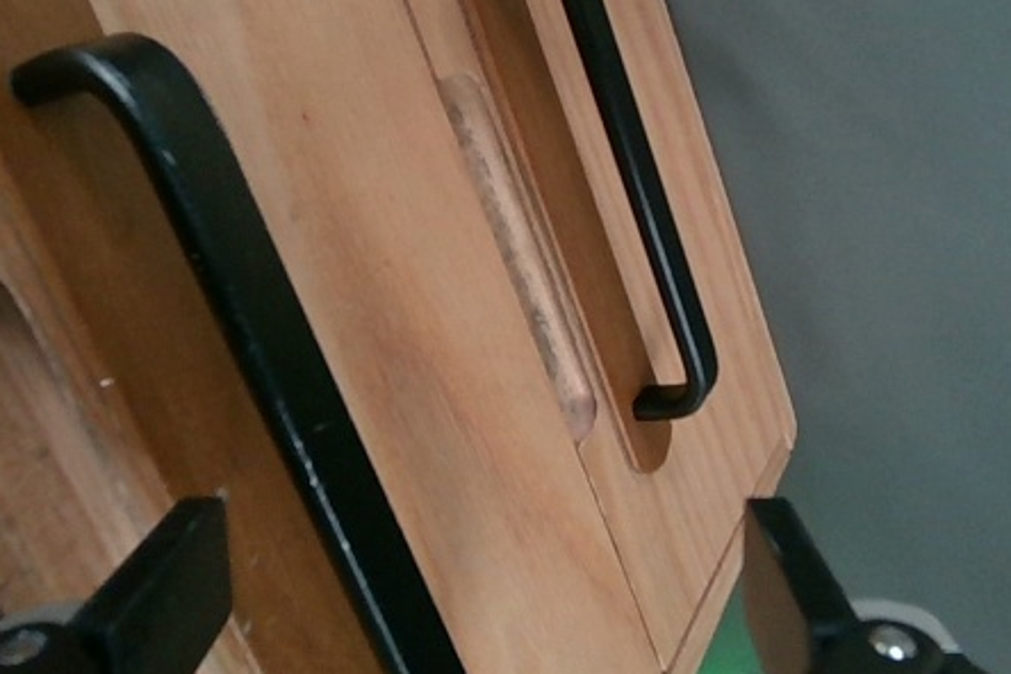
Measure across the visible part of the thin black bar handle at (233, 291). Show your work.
True size ~ 12.4 cm
Edges: (79, 46), (450, 636)
Size in pixels = sqrt((450 - 79)**2 + (636 - 46)**2) = 697 px
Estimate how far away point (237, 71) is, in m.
0.190
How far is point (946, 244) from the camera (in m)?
0.357
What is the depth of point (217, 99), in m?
0.184
